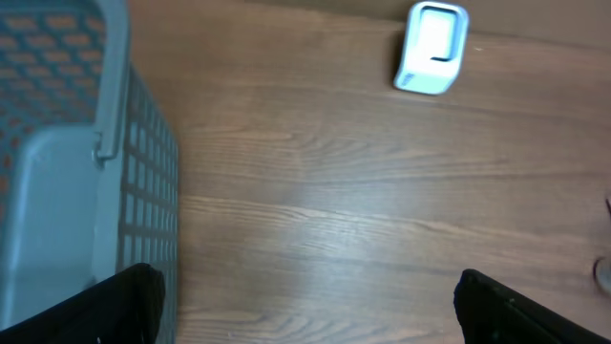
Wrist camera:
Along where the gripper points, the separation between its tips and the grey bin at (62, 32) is 10.0 in.
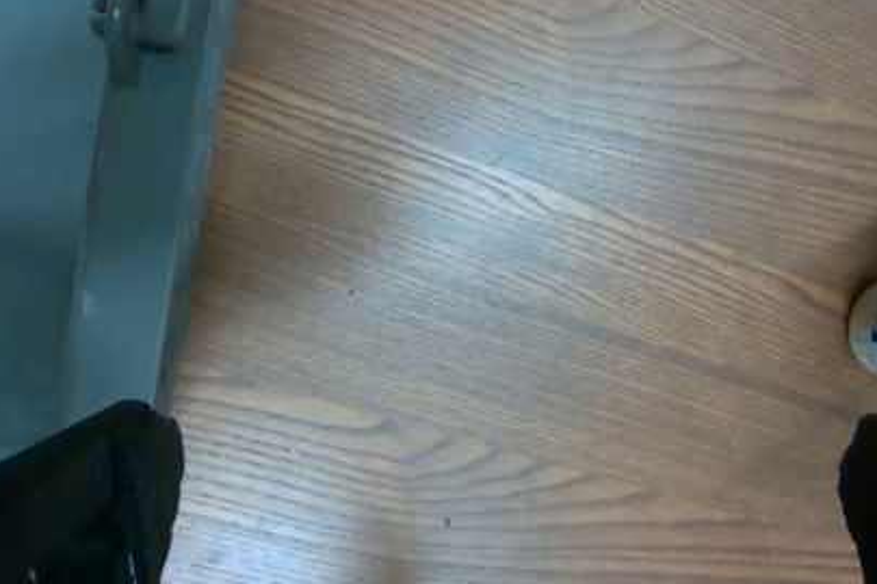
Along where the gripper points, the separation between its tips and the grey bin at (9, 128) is 10.5 in.
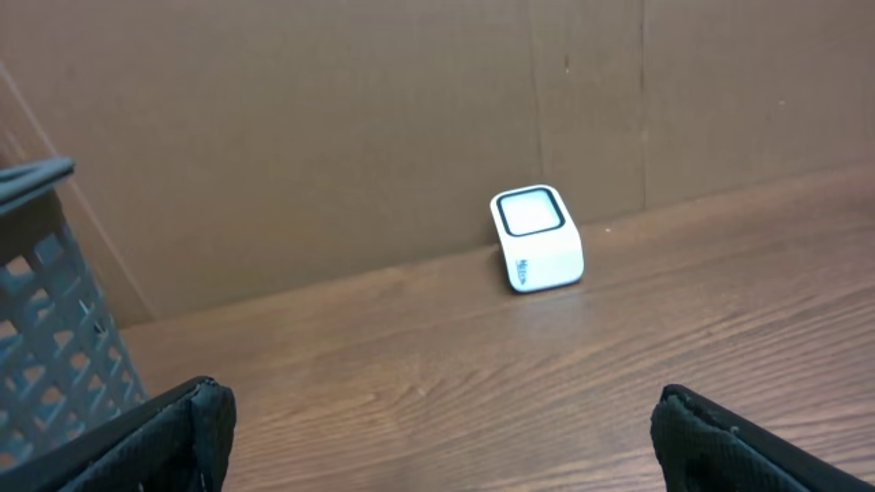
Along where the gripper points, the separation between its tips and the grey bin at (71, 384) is 5.3 in.
